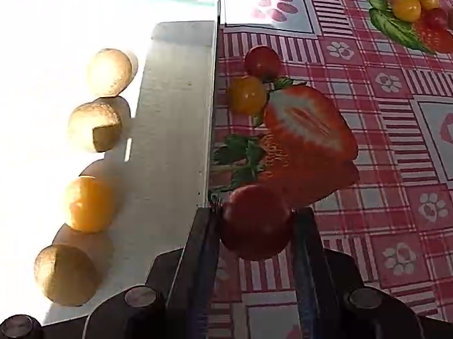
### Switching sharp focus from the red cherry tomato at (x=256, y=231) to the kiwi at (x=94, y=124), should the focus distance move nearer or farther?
Farther.

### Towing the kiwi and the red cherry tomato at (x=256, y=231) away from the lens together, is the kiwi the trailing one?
No.

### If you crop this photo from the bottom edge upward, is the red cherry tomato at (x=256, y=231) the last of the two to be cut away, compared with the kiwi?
No.

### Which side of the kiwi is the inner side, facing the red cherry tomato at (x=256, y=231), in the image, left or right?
Right.

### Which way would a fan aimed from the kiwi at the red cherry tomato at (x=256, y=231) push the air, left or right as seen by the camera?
Right.

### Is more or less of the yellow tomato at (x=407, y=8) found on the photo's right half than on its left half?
More.

